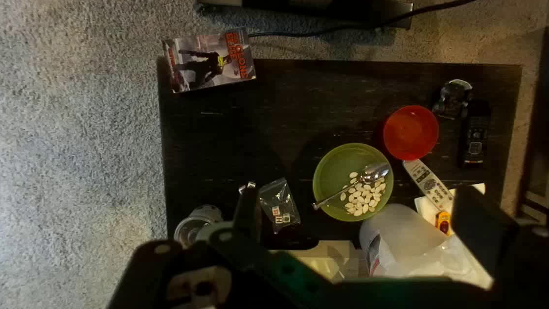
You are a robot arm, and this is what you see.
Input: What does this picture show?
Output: It shows a dark table on a carpeted floor seen from above, holding a green bowl with a spoon and white pieces in it, a red bowl, a remote control, a case with a figure on its cover and other clutter, with dark gripper parts along the bottom edge.
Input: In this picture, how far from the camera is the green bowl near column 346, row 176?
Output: 81 centimeters.
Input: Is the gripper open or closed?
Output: The gripper appears to be open.
